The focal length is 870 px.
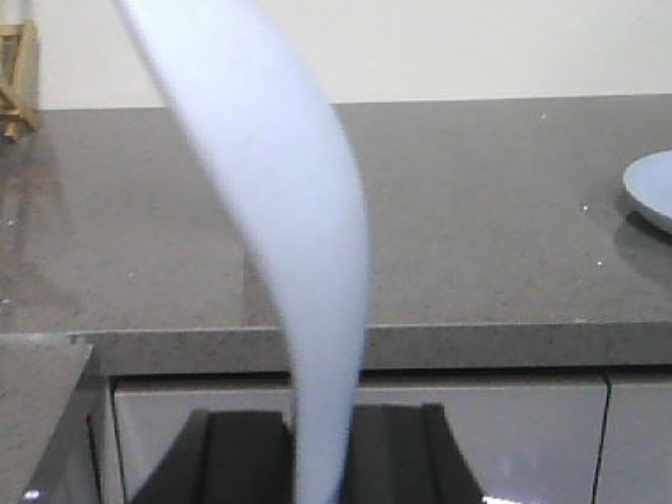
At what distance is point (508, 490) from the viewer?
28.88 inches

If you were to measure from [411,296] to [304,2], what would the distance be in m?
0.59

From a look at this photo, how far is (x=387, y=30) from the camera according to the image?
117.3 cm

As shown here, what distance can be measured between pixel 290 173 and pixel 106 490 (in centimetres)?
69.3

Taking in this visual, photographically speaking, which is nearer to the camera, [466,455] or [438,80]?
[466,455]

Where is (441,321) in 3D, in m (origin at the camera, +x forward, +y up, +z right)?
(0.667, -0.053, 0.081)

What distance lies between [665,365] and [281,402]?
0.990ft

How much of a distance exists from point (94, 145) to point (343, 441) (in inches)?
40.12

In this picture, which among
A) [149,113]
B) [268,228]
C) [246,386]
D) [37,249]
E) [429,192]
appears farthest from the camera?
[149,113]

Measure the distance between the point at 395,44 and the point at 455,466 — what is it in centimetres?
112.5

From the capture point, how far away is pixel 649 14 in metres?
1.16

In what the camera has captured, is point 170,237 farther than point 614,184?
No

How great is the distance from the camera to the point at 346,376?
4.13 inches

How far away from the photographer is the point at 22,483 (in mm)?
513

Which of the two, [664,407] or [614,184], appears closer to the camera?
[664,407]

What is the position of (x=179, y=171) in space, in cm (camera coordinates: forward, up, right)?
(97.1, 9.0, -17.5)

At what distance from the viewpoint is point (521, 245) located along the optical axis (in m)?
0.79

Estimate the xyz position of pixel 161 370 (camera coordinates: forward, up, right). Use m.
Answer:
(0.677, -0.093, -0.136)

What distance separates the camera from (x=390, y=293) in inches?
27.81

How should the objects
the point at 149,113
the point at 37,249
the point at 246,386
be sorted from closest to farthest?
1. the point at 246,386
2. the point at 37,249
3. the point at 149,113

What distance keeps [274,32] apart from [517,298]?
2.011ft

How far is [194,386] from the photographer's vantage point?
0.69 m

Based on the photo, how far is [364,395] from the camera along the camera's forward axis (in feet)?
2.11
